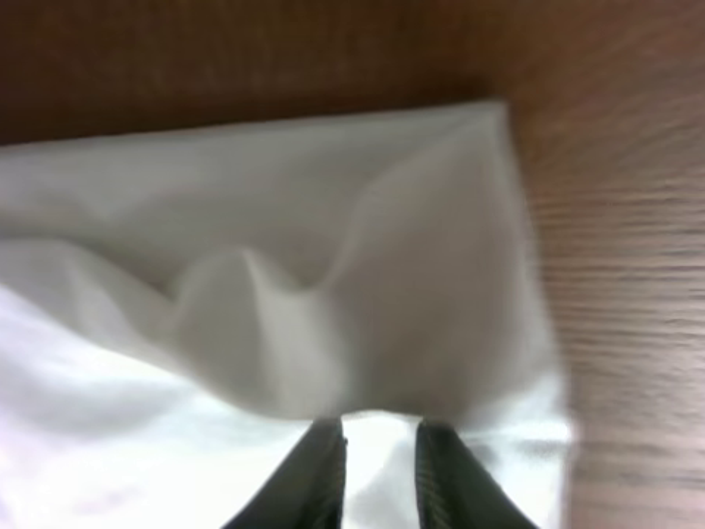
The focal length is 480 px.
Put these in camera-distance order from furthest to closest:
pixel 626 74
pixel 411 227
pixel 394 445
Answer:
pixel 394 445, pixel 411 227, pixel 626 74

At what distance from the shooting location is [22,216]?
119 mm

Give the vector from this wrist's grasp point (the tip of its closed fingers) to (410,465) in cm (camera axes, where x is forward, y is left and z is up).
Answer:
(2.6, -1.0, -1.6)

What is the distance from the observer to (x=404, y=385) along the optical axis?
10.9 centimetres

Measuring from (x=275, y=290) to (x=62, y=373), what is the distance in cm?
7.1

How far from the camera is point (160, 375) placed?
12.3cm

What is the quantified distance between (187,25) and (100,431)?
11.4cm

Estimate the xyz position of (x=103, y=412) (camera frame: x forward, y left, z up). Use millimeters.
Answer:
(137, 69, -41)

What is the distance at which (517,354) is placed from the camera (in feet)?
0.323

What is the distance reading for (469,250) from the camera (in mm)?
92

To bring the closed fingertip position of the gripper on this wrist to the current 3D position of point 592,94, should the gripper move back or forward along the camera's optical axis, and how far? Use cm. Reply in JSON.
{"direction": "back", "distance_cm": 1.9}

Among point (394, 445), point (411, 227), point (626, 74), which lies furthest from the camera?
point (394, 445)

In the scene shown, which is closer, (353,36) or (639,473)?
(353,36)

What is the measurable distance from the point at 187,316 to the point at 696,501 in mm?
126

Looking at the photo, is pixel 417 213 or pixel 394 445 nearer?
pixel 417 213

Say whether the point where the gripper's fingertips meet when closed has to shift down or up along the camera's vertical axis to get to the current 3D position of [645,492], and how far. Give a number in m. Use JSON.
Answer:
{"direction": "down", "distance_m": 0.019}

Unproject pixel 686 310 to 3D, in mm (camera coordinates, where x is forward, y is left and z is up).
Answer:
(86, -63, -9)

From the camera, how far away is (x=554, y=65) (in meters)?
0.075

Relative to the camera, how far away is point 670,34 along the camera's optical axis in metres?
0.068

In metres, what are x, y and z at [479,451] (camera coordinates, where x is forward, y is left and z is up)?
(0.113, -0.031, -0.045)

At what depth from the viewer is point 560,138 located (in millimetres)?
80

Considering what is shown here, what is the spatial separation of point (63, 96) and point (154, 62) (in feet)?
0.090

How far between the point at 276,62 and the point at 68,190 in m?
0.060

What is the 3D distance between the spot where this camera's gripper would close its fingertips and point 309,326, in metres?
0.029

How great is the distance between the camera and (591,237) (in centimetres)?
8.6

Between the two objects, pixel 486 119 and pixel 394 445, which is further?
pixel 394 445

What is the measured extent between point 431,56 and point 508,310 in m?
0.051
